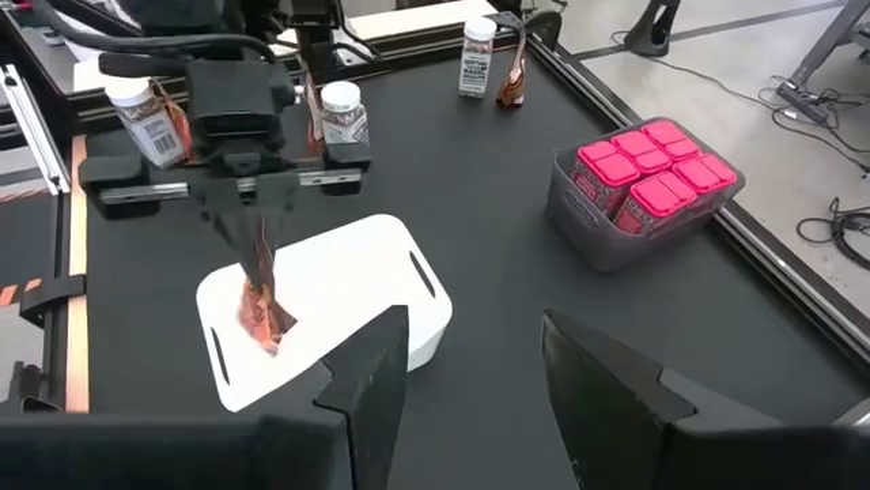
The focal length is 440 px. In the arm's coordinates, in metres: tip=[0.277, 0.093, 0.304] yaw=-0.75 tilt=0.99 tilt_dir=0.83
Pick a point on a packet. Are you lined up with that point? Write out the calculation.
Packet: pixel (261, 302)
Where the gripper would land, going straight down: below the picture
Error right in the picture: about -0.130 m
Error up in the picture: about 0.092 m
Picture right, in the arm's axes = (cos(yaw), sin(yaw)) = (cos(-0.75), sin(-0.75)) = (0.732, -0.682)
Picture up, in the arm's axes = (-sin(yaw), cos(yaw)) = (0.682, 0.732)
Move = error right * picture right + error up * picture up = -0.130 * (0.732, -0.682) + 0.092 * (0.682, 0.732) = (-0.032, 0.156) m
Target = tip + move = (0.277, 0.093) + (-0.032, 0.156) = (0.245, 0.249) m
Distance to move = sqrt((-0.032)^2 + 0.156^2) = 0.159 m
Lined up (within 0.02 m)? 0.159 >= 0.02, so no
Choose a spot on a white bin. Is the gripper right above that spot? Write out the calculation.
White bin: pixel (394, 266)
Where the gripper would land, going straight down: below the picture
Error right in the picture: about -0.056 m
Error up in the picture: about 0.185 m
Picture right, in the arm's axes = (cos(yaw), sin(yaw)) = (cos(-0.75), sin(-0.75)) = (0.732, -0.682)
Picture up, in the arm's axes = (-sin(yaw), cos(yaw)) = (0.682, 0.732)
Move = error right * picture right + error up * picture up = -0.056 * (0.732, -0.682) + 0.185 * (0.682, 0.732) = (0.085, 0.174) m
Target = tip + move = (0.277, 0.093) + (0.085, 0.174) = (0.362, 0.267) m
Distance to move = sqrt(0.085^2 + 0.174^2) = 0.194 m
Lined up (within 0.02 m)? 0.194 >= 0.02, so no
